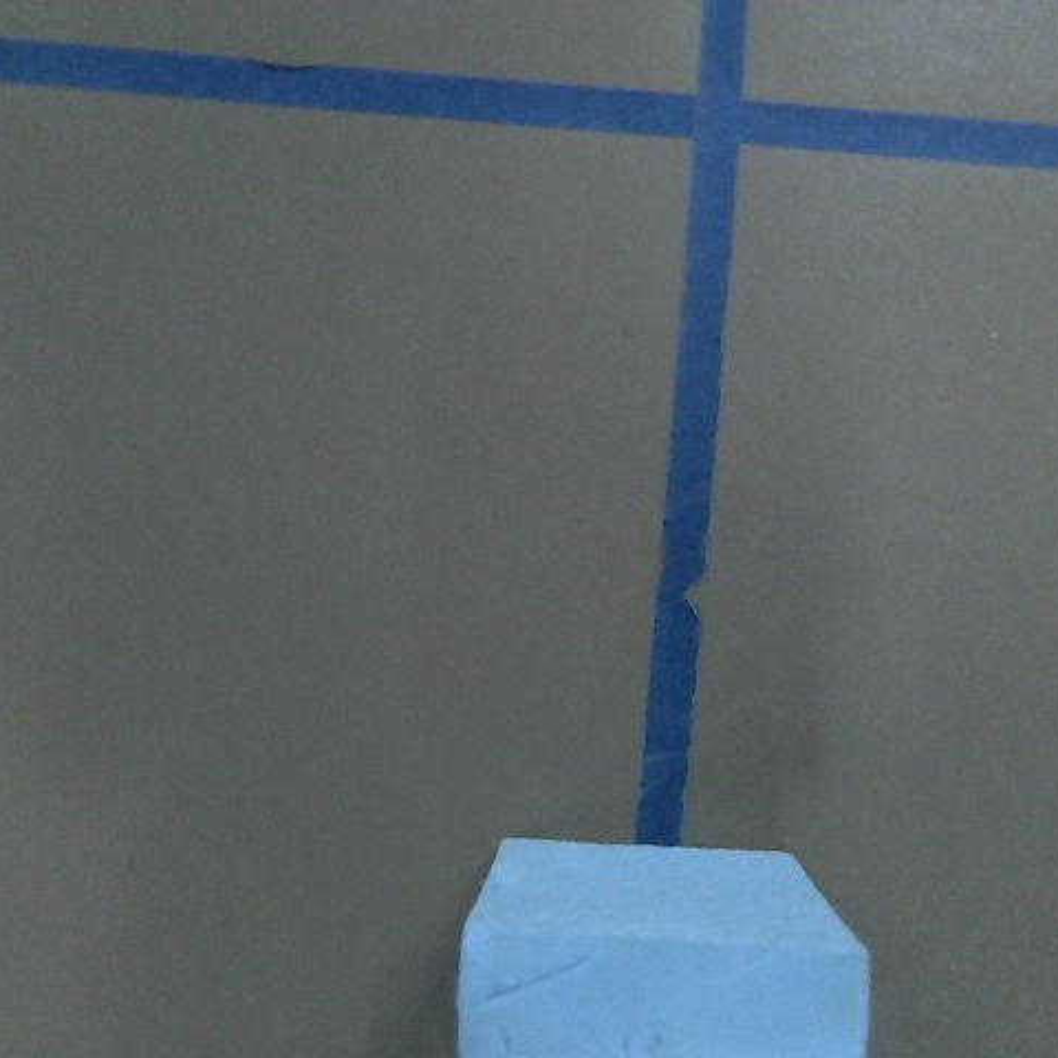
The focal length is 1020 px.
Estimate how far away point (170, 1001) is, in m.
0.206
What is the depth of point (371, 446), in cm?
21.3
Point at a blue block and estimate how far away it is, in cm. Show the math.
Pixel: (602, 948)
Opposite edges: (463, 948), (865, 948)
Apparent size = 865 - 463 = 402 px
Actual size ≈ 5.7 cm
Depth = focal length * actual size / apparent size = 1020 * 5.7 / 402 = 14.5 cm
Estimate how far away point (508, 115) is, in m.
0.217
